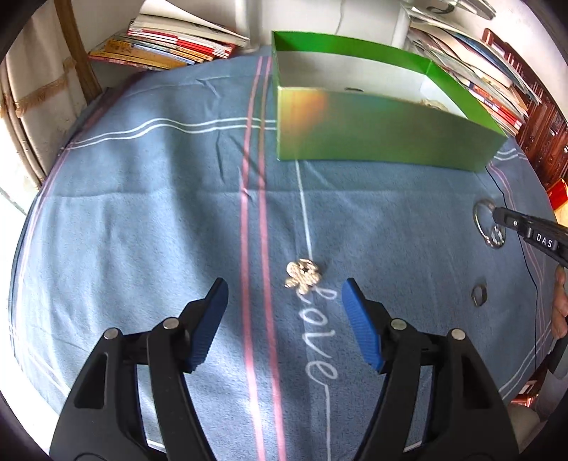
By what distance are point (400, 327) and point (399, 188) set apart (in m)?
0.146

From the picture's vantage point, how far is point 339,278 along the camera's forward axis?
14.1 cm

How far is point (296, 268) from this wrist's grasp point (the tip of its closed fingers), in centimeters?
1.3

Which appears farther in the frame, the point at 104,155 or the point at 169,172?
the point at 104,155

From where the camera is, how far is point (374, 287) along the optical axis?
0.139 meters

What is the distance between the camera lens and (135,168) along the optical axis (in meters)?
0.185

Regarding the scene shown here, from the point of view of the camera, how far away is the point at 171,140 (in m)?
0.196

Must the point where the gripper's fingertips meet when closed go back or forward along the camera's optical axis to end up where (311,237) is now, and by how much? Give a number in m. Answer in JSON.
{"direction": "forward", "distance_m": 0.025}

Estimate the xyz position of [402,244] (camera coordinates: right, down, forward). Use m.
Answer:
(0.094, 0.016, 0.154)

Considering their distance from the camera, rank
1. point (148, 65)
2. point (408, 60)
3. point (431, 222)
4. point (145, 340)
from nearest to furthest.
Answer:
point (145, 340) → point (431, 222) → point (408, 60) → point (148, 65)

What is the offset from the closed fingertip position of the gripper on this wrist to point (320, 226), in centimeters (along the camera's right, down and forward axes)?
(2.8, -3.4, 2.9)

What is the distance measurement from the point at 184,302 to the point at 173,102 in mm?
264

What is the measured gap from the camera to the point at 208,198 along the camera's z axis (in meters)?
0.168

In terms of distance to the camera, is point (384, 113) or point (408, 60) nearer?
point (384, 113)

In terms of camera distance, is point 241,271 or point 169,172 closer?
point 241,271

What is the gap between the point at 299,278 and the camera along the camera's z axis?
0.140 m

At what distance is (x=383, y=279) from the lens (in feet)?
0.464

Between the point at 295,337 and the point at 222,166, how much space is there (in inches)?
5.96

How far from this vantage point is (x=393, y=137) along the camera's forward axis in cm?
16.2

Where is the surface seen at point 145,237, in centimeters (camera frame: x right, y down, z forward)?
(-11.2, 1.0, 15.1)

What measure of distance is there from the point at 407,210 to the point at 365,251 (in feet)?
0.199

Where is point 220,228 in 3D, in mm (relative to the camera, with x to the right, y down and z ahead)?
(-46, 3, 156)

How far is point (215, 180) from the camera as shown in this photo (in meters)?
0.178

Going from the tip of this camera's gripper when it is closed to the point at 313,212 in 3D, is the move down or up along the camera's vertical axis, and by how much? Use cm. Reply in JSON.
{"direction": "up", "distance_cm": 4.4}

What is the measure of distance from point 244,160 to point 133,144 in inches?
5.95

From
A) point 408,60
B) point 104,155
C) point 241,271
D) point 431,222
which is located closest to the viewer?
point 241,271

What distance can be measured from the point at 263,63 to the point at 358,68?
156 millimetres
